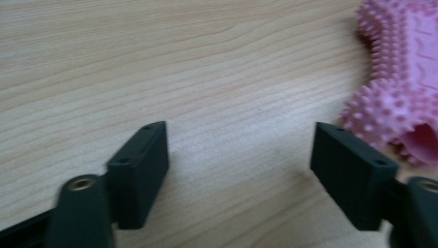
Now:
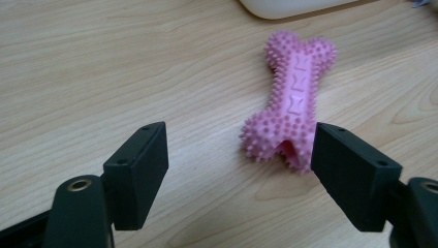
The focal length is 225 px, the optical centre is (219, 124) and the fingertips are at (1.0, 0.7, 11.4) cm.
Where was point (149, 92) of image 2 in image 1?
[209, 51]
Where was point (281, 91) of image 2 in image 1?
[403, 58]
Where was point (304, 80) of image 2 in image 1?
[432, 46]
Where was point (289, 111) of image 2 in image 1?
[422, 83]
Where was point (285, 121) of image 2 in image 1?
[420, 95]
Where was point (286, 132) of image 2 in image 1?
[424, 111]
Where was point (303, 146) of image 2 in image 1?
out of view
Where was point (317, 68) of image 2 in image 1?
out of view
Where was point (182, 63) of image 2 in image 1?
[248, 22]
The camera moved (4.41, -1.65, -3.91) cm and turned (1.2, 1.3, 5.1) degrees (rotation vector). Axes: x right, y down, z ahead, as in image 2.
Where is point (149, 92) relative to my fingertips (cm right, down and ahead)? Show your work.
Same point in image 1: (209, 51)
Lens distortion: small
Without the rotation = (209, 51) rotated by (-1.2, -1.3, -5.1) degrees = (198, 57)
Disparity in x = 198 - 149 = 49 px
Pixels from centre = 198 - 219 = -21 px
Depth = (focal length * move right - pixels from centre * move ahead) / disparity = (225 * 4.41 - (-21) * (-3.91)) / 49 = (992.25 - 82.11) / 49 = 910.14 / 49 = 18.6 cm
Right of the camera = (x - centre x) * depth / focal length = (149 - 219) * 18.6 / 225 = -5.8 cm
Down from the camera = (y - centre y) * depth / focal length = (92 - 124) * 18.6 / 225 = -2.6 cm
Offset = (right, down, depth) - fingertips = (-5.8, -2.6, 18.6) - (1.0, 0.7, 11.4) = (-6.8, -3.3, 7.2) cm
Between the fingers? no
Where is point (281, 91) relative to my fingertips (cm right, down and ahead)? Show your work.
Same point in image 1: (403, 58)
Lens distortion: small
Without the rotation = (403, 58) rotated by (-1.2, -1.3, -5.1) degrees = (387, 49)
Disparity in x = 387 - 281 = 106 px
Pixels from centre = 387 - 219 = 168 px
Depth = (focal length * move right - pixels from centre * move ahead) / disparity = (225 * 4.41 - 168 * (-3.91)) / 106 = (992.25 - (-656.88)) / 106 = 1649.13 / 106 = 15.6 cm
Right of the camera = (x - centre x) * depth / focal length = (281 - 219) * 15.6 / 225 = 4.3 cm
Down from the camera = (y - centre y) * depth / focal length = (91 - 124) * 15.6 / 225 = -2.3 cm
Offset = (right, down, depth) - fingertips = (4.3, -2.3, 15.6) - (1.0, 0.7, 11.4) = (3.3, -3.0, 4.2) cm
Between the fingers? no
